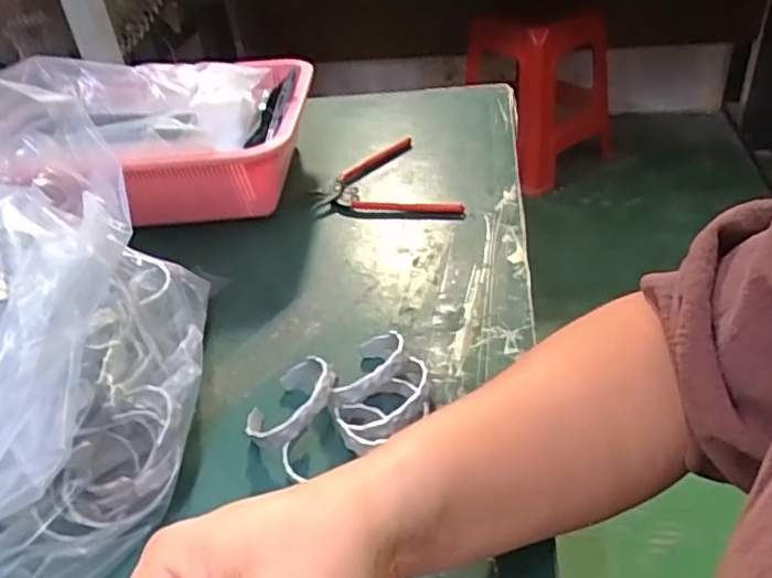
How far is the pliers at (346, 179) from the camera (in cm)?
61.9
